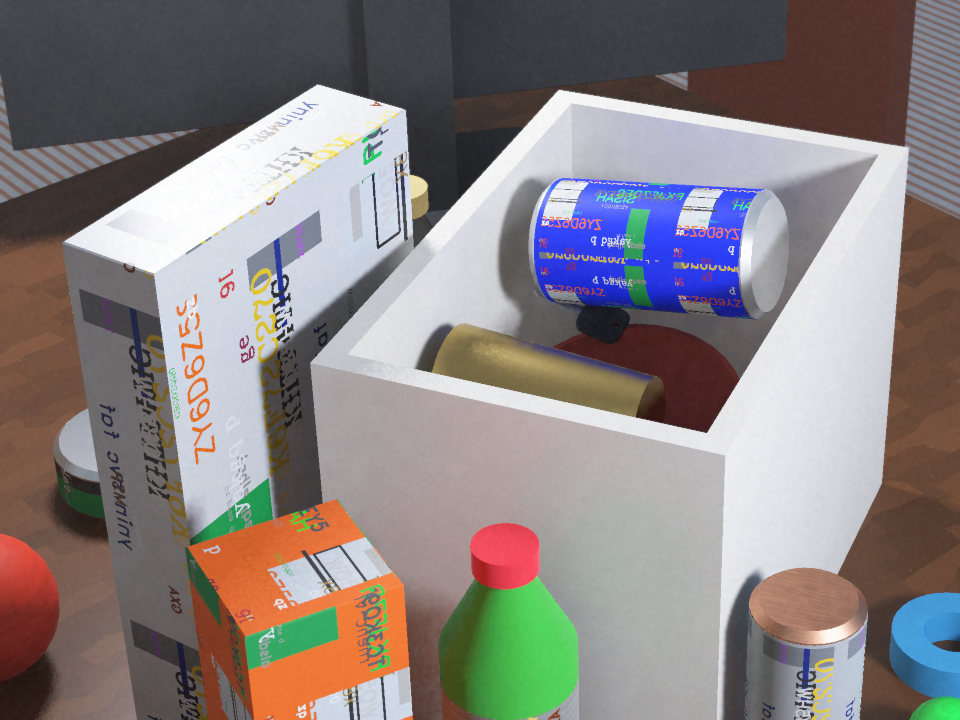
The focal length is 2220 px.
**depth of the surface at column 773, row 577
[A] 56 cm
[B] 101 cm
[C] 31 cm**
[B] 101 cm

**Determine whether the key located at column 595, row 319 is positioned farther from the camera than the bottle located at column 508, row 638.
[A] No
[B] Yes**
[B] Yes

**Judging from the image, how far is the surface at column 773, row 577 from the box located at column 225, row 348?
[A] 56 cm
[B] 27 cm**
[B] 27 cm

